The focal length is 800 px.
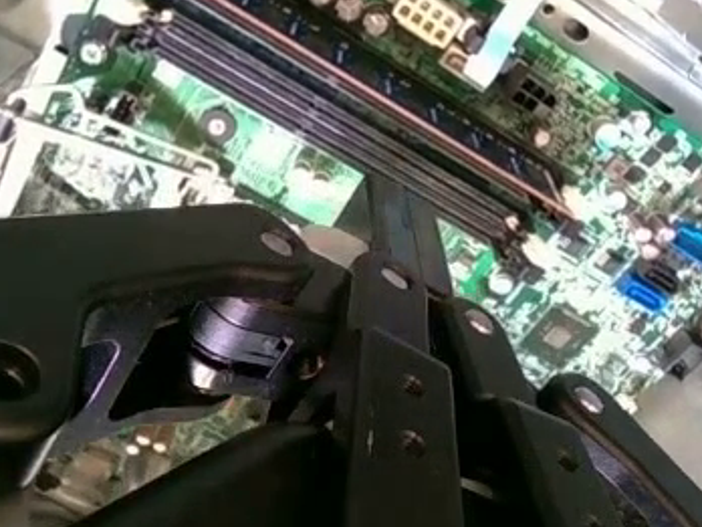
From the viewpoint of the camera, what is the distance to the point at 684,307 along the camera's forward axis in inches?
11.63

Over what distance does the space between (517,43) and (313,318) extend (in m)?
0.162

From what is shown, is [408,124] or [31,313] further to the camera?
[408,124]

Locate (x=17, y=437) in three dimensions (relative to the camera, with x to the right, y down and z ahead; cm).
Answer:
(-2.7, 1.4, 6.5)

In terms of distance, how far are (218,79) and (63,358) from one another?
0.606ft

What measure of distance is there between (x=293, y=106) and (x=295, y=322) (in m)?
0.150

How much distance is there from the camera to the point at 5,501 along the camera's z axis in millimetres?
69

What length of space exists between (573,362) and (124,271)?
9.82 inches

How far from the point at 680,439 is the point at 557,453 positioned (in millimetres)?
229

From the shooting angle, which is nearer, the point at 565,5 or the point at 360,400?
the point at 360,400

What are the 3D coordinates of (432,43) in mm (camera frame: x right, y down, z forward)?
(24, -65, 233)

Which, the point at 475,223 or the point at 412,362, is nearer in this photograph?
the point at 412,362

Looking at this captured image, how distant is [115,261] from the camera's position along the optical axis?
0.090 metres

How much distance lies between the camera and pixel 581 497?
8.5 cm

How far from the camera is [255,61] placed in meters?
0.243

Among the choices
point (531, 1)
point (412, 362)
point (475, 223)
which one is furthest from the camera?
point (475, 223)

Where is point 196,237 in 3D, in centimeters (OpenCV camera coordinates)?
(-2.0, -0.3, 10.4)

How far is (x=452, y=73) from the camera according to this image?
241mm

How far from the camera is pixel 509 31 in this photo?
22.5 cm

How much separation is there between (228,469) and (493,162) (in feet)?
0.572

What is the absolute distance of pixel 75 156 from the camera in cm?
26.7

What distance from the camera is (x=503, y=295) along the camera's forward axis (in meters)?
0.293

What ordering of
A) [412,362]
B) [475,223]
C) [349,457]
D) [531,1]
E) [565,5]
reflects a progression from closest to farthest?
[349,457]
[412,362]
[531,1]
[565,5]
[475,223]
